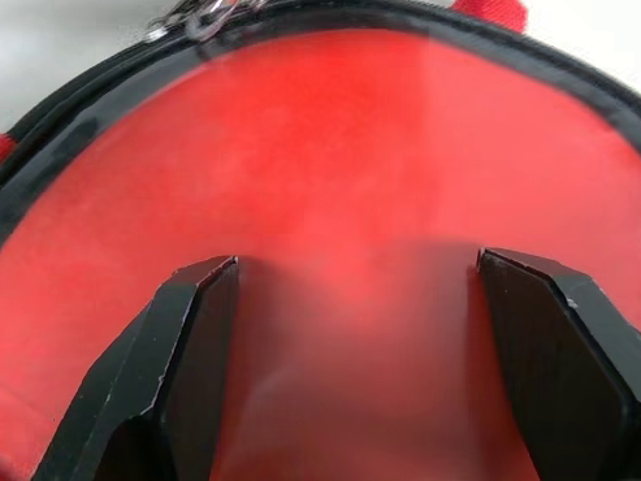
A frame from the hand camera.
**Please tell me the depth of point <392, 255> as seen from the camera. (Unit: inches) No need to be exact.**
4

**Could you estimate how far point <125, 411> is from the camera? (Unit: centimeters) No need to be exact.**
6

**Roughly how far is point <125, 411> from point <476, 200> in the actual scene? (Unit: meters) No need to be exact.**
0.08

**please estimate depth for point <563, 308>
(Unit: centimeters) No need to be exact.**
7

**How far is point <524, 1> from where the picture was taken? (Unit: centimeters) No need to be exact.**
15

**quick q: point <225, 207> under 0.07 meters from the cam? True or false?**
False.

